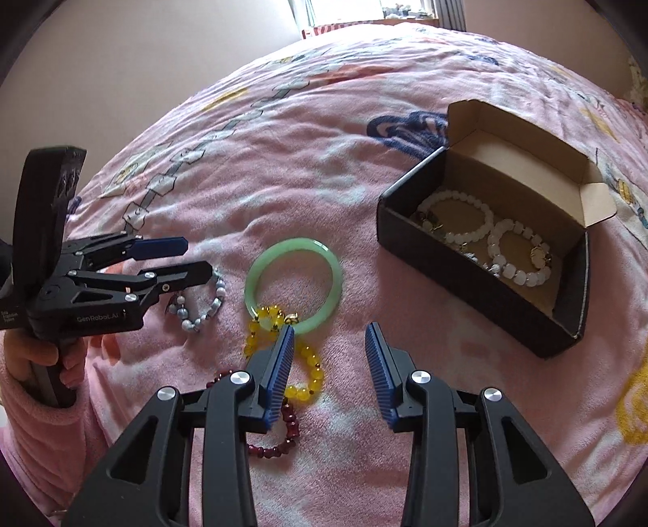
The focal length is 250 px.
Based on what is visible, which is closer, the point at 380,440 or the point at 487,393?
the point at 487,393

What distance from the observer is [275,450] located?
0.115 metres

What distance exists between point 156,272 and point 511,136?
35.3cm

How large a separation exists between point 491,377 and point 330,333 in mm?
106

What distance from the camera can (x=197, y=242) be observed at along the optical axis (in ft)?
0.733

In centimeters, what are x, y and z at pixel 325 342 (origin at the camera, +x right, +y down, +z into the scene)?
(0.0, 4.7, 15.2)

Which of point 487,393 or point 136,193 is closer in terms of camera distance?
point 487,393

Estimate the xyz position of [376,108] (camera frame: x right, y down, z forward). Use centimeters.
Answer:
(6.6, -21.1, 27.7)

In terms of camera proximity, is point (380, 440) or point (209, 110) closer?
point (380, 440)

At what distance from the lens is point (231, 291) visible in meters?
0.187

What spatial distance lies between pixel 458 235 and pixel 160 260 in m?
0.272

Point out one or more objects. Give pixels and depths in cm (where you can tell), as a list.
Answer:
- green jade bangle (293, 283)
- yellow bead bracelet (315, 373)
- pink sleeve (50, 439)
- open black box (478, 267): 11.2 cm
- dark red bead bracelet (280, 429)

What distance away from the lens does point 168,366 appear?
0.537 feet

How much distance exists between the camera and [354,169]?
0.231m

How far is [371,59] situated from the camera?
16.38 inches

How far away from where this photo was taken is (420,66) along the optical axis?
0.368 meters

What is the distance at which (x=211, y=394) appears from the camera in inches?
2.59

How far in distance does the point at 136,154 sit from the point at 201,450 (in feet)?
2.128
